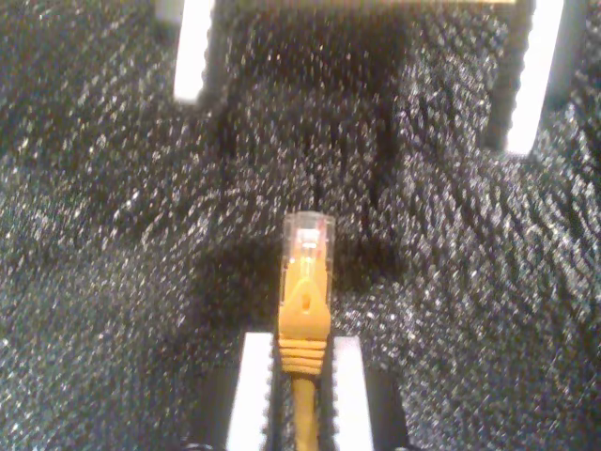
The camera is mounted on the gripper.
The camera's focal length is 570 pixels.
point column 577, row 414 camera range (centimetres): 36.1
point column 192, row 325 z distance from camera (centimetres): 36.5
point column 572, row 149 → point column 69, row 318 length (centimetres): 35.4
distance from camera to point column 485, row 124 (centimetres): 40.2
